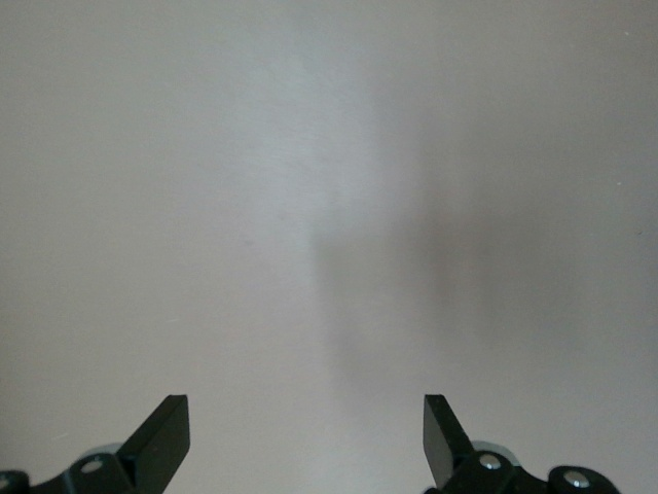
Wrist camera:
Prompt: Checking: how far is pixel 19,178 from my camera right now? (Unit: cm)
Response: 33.6

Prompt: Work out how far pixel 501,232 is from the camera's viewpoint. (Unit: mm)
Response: 305

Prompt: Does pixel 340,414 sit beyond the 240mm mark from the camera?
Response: Yes

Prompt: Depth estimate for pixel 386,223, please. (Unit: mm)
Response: 312

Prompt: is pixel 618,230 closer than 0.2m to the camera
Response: No

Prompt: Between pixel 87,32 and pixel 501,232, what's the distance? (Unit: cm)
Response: 35.8

